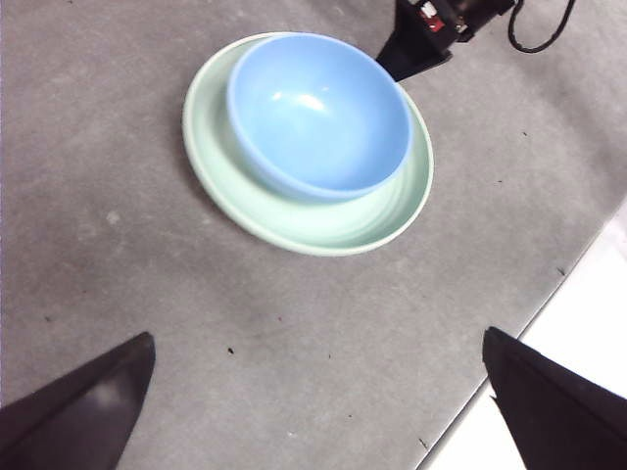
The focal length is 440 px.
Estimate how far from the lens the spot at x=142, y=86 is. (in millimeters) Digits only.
395
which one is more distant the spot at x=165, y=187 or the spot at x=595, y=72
spot at x=595, y=72
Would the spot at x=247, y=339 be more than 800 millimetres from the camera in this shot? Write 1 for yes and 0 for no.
0
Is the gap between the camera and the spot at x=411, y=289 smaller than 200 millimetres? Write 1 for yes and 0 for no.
0
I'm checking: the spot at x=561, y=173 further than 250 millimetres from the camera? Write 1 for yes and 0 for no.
1
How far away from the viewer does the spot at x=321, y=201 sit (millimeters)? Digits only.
349
